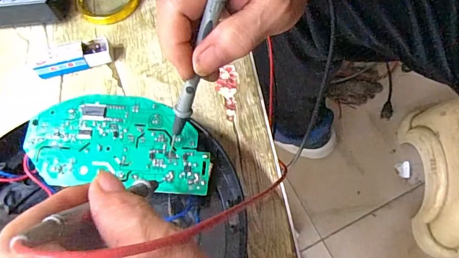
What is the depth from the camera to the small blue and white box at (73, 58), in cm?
36.2
